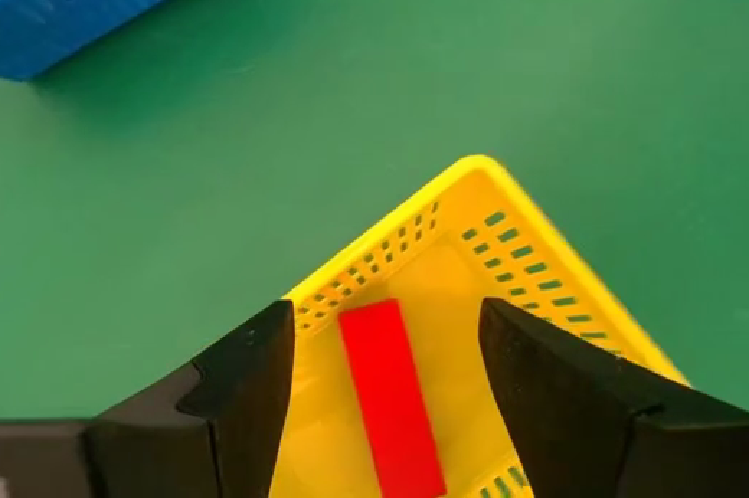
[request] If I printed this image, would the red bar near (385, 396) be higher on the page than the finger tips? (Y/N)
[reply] N.
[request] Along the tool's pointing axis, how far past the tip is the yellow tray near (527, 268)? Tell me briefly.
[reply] Looks like 5 centimetres.
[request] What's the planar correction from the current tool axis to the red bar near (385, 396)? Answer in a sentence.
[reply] Move 1 centimetre to the right and 6 centimetres down.
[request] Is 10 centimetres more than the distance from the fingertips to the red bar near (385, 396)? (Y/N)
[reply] Y.
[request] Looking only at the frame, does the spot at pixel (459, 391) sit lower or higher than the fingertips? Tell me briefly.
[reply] The spot at pixel (459, 391) is lower in the frame.
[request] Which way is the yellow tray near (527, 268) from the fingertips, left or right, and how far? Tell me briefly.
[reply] Something like 5 centimetres to the right.
